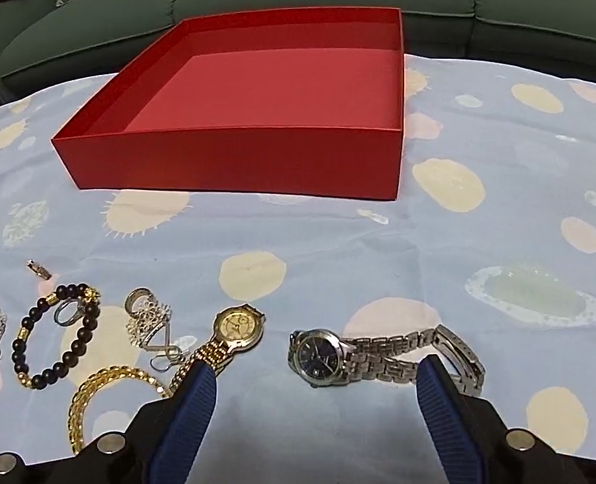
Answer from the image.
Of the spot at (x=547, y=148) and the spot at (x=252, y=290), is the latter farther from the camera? no
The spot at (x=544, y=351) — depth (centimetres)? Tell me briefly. Its depth is about 15.5 cm.
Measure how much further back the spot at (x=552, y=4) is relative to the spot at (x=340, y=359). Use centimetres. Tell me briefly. By about 49.8 cm.
